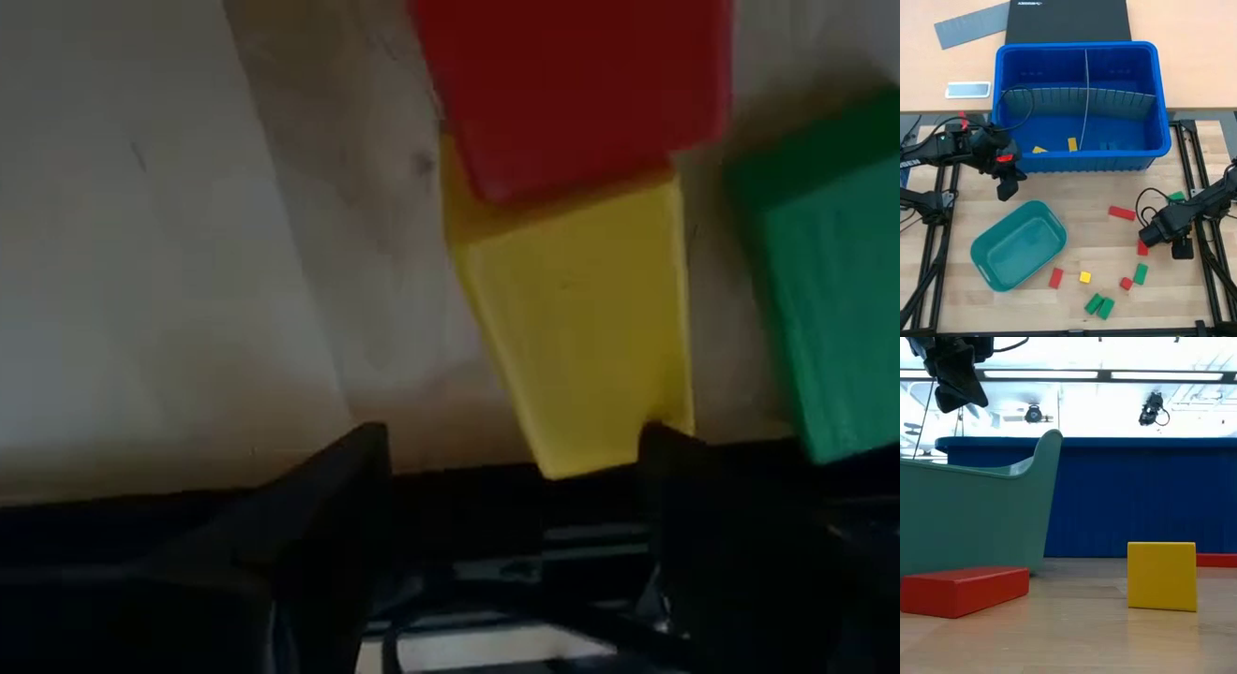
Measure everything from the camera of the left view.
For the tool tip to get to the red block near 574,85, move it 0.002 m right, 0.058 m up and 0.028 m back.
From the wrist cam's viewpoint, getting the tool on the green block near 836,265 means going up.
From the fingertips, the distance to the yellow block near 574,319 comes to 0.032 m.
Along the camera's viewing axis, the green block near 836,265 is 0.100 m out.
